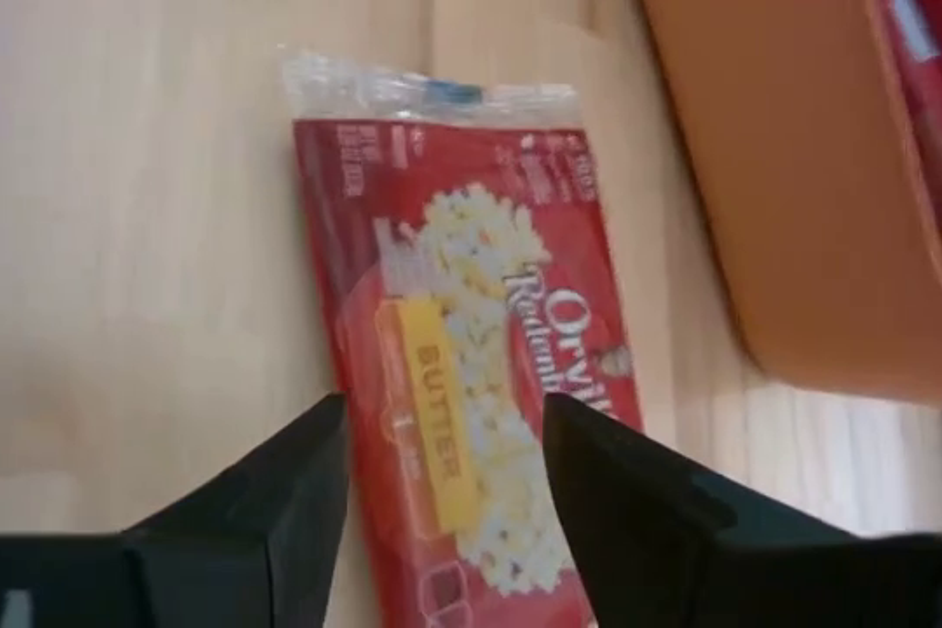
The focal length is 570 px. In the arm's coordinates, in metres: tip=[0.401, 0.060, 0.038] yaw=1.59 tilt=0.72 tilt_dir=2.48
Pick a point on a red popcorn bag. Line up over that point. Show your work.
Red popcorn bag: pixel (447, 171)
Where the gripper would land: (385, 414)
Gap right in the picture ≈ 0.019 m
Gap up in the picture ≈ 0.066 m
Picture right, in the arm's axes = (cos(yaw), sin(yaw)) = (cos(1.59), sin(1.59)) = (-0.019, 1.000)
Picture up, in the arm's axes = (-sin(yaw), cos(yaw)) = (-1.000, -0.019)
Move = gap right × picture right + gap up × picture up = 0.019 × (-0.019, 1.000) + 0.066 × (-1.000, -0.019) = (-0.066, 0.018) m
Goal = tip + move = (0.401, 0.060) + (-0.066, 0.018) = (0.335, 0.078) m
Length of the move = √((-0.066)² + 0.018²) = 0.068 m
Lined up before the move (within 0.02 m)? 0.068 ≥ 0.02, so no
